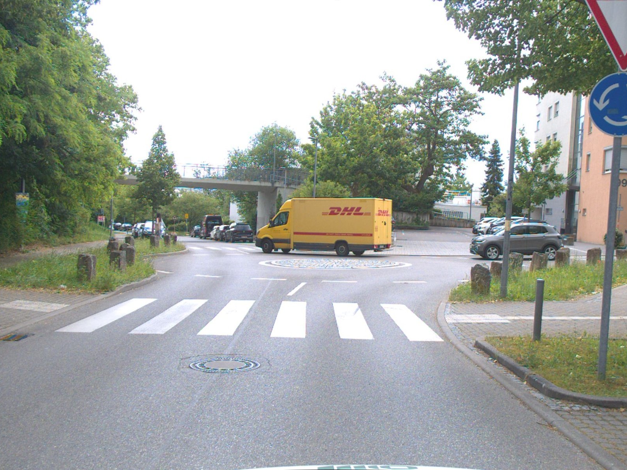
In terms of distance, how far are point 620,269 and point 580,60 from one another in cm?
1203

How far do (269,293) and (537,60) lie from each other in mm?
8133

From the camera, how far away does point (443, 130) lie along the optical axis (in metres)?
63.2

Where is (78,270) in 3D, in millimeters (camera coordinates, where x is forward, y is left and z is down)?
(13991, 5114, 749)

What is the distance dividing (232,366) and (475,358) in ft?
9.67

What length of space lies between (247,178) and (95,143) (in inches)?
2033

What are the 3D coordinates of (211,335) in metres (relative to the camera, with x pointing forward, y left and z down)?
(8.90, 1.43, 1.34)

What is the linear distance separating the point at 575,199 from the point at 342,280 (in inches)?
1645

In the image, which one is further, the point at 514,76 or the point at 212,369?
the point at 514,76

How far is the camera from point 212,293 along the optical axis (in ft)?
46.2

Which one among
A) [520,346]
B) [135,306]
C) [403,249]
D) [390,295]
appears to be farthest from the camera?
[403,249]

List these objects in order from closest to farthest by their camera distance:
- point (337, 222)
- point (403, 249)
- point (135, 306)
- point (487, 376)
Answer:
point (487, 376) → point (135, 306) → point (337, 222) → point (403, 249)

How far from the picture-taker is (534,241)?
27965 millimetres

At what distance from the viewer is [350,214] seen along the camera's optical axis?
30.0m

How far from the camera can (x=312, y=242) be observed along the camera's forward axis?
102 ft

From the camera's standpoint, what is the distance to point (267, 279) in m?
17.6

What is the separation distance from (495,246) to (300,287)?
15.0 m

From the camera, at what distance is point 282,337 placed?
8.82m

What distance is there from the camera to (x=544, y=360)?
688 cm

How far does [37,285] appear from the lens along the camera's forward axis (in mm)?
13111

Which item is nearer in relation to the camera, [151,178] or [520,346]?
[520,346]

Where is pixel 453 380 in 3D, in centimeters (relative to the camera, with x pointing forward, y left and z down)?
(659, -147, 145)

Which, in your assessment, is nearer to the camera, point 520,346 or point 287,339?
point 520,346
